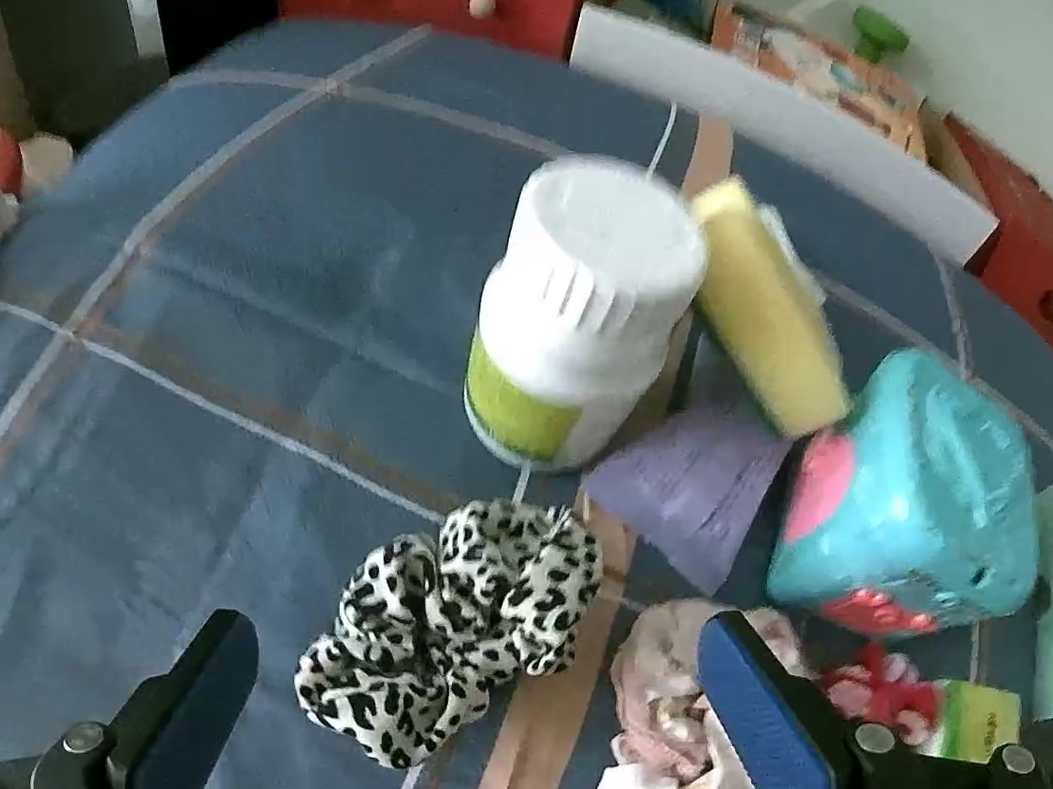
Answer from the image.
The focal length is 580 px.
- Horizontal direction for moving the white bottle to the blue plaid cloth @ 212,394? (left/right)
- Left.
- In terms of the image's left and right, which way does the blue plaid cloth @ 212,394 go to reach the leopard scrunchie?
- Right.
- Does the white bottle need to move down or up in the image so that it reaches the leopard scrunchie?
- Down.
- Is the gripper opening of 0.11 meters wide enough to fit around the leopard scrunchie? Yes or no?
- Yes.
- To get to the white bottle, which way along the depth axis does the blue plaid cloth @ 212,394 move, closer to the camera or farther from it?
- Closer.
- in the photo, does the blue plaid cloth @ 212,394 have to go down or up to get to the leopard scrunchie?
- Down.
